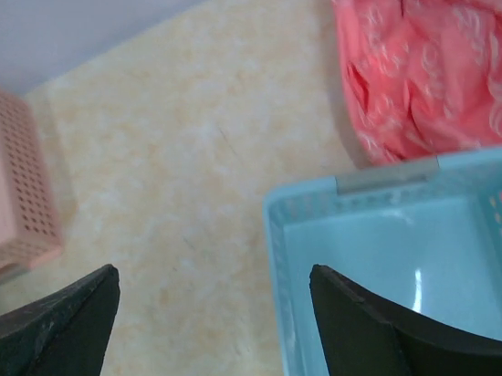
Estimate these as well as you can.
What's the approach distance from the fingertips to the teal basket near column 421, row 232, in inches? Round it. Just the number.
=> 6
Say whether the arm needs to shift left or right to align with the red cloth near column 429, row 67.
=> right
Should the hand be moved left or right to match up with the teal basket near column 421, row 232?
=> right
how far forward along the approach axis is the red cloth near column 429, row 67 relative to the finger tips
Measure in inches. Round it. Just the number.
=> 12
